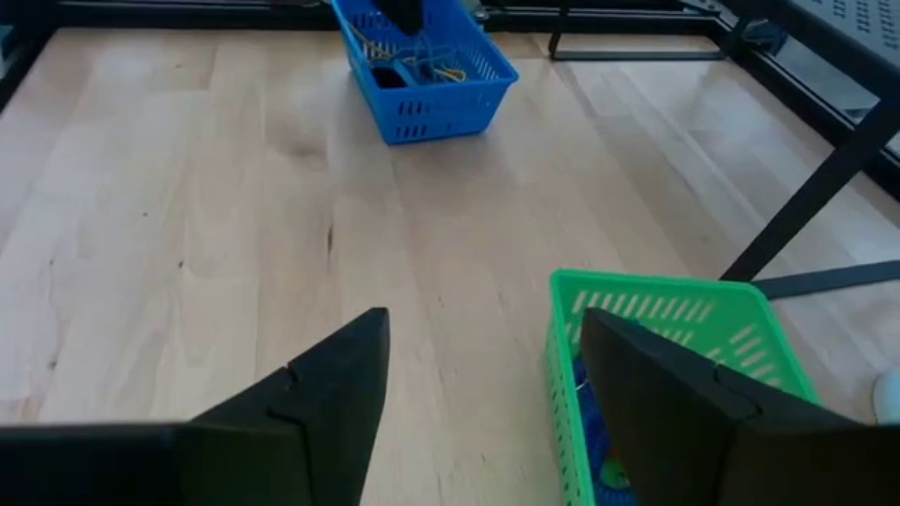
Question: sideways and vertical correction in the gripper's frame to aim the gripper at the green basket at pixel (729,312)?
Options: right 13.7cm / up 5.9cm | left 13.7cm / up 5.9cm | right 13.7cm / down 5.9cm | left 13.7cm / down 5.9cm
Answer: right 13.7cm / down 5.9cm

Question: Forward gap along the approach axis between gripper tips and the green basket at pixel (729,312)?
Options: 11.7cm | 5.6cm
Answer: 11.7cm

